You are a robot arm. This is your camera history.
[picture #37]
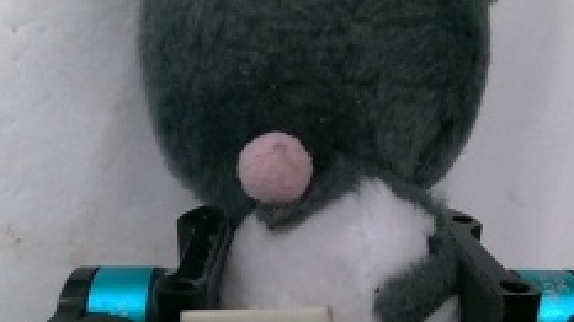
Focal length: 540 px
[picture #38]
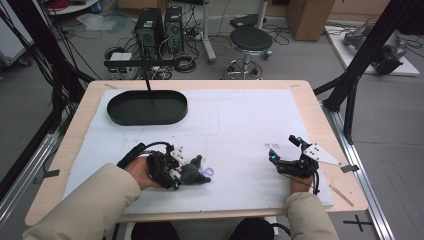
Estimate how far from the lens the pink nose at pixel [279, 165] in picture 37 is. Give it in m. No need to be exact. It's 0.07 metres away.
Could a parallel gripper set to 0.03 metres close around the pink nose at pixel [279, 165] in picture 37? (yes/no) yes
